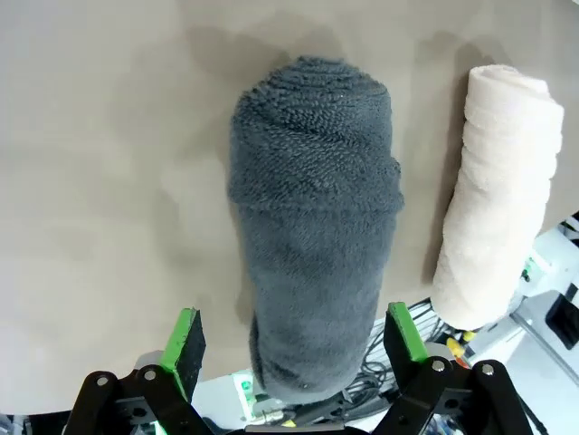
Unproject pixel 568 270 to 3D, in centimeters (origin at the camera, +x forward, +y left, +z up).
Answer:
(52.2, -60.8, -10.4)

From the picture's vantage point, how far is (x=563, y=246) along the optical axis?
1.815 ft

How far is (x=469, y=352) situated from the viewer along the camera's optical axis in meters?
0.80

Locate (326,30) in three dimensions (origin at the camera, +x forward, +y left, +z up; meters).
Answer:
(0.153, -0.020, 0.101)

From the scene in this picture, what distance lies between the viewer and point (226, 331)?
0.770 ft

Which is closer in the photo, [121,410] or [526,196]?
[121,410]

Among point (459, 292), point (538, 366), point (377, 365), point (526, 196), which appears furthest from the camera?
point (538, 366)

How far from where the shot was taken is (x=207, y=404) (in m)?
0.39

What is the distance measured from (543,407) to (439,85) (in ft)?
8.93

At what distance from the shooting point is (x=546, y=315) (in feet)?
5.85

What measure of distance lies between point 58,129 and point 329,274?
0.489 feet

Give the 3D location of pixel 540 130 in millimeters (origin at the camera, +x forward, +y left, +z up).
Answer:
(158, -159, 58)

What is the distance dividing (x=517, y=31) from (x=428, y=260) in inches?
8.67

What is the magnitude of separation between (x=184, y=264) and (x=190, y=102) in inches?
3.79

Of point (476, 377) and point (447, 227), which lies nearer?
point (476, 377)

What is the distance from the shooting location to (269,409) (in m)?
0.48

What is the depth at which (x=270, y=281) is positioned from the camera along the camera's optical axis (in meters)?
0.15

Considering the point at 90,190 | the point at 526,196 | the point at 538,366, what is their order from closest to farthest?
the point at 90,190 < the point at 526,196 < the point at 538,366

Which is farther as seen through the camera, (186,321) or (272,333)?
(272,333)

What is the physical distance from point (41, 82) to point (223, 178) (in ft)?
0.37

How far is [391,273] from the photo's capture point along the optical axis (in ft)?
0.88

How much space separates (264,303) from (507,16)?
272mm

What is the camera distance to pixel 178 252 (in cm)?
18.9
